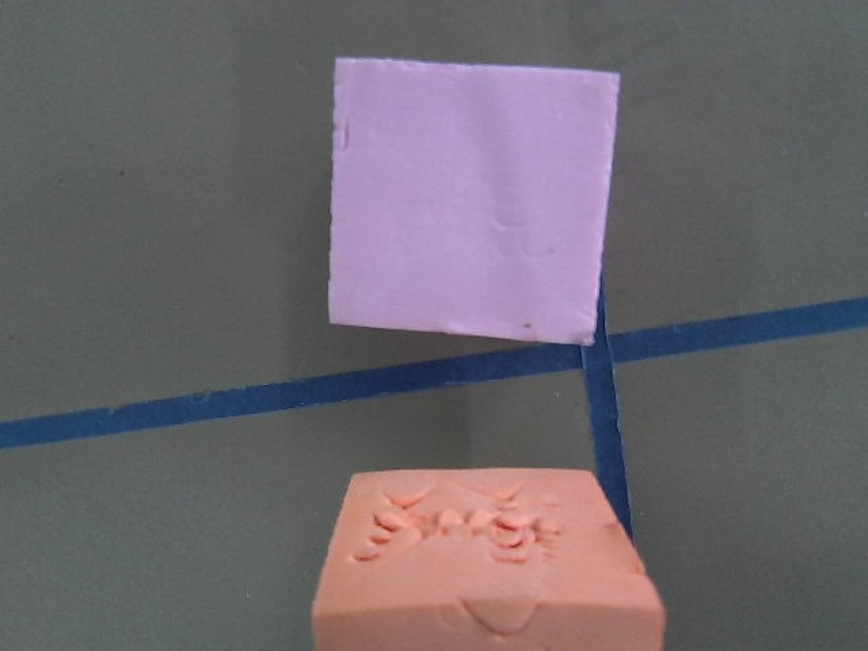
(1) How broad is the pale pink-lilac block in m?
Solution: 0.062 metres.
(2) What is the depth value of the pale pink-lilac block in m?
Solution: 0.143 metres.
